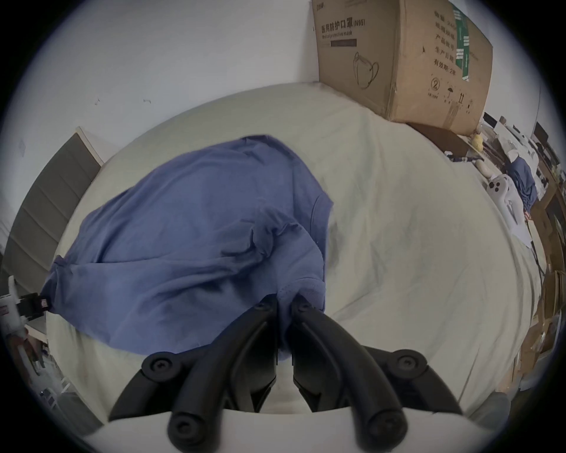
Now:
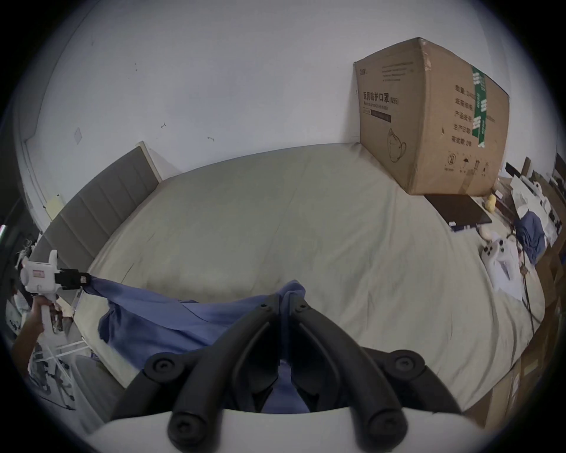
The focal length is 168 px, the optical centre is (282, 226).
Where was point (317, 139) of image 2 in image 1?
[268, 80]
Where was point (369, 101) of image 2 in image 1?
[328, 32]
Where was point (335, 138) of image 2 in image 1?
[291, 78]
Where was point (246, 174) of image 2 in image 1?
[184, 124]
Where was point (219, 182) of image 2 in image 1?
[153, 142]
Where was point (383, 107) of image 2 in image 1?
[346, 33]
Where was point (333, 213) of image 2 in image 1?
[293, 137]
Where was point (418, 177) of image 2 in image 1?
[398, 99]
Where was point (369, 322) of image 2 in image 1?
[385, 294]
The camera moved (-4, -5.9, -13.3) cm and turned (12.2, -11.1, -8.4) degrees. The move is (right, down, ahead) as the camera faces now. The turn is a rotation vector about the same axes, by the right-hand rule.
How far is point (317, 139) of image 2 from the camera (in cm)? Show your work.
Match in image 1: (268, 80)
Lens distortion: too large to triangulate
Depth ≈ 91.0 cm
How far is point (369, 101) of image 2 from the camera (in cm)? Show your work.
Match in image 1: (328, 32)
Lens distortion: too large to triangulate
Depth ≈ 58.0 cm
